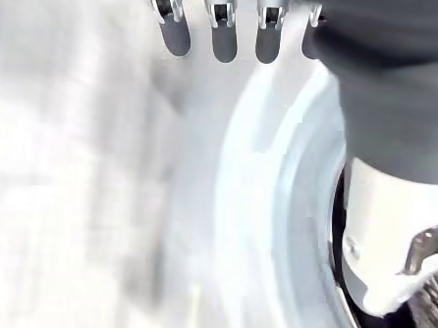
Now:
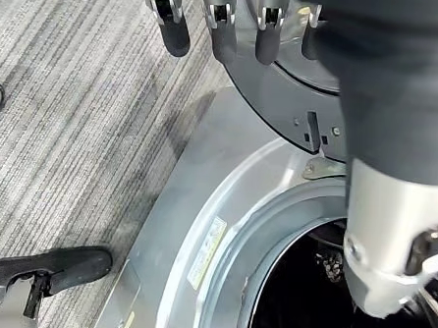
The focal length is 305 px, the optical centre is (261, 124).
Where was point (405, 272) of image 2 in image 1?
on the gripper
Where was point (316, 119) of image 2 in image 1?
out of view
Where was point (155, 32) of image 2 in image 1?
out of view
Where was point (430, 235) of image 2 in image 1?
on the gripper
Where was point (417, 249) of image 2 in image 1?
on the gripper
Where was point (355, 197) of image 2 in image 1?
on the gripper
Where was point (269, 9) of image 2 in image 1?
on the gripper
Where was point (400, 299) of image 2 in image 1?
on the gripper
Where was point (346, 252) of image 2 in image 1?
on the gripper
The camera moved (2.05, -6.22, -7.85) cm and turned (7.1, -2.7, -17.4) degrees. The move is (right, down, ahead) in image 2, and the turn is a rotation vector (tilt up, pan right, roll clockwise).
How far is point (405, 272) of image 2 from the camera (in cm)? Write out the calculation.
Match in image 1: it moves with the camera, so can't triangulate
Depth by eye ~ 7.2 cm
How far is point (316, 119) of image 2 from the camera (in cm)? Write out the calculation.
Match in image 1: out of view, so can't triangulate
Depth by eye ~ 31.3 cm
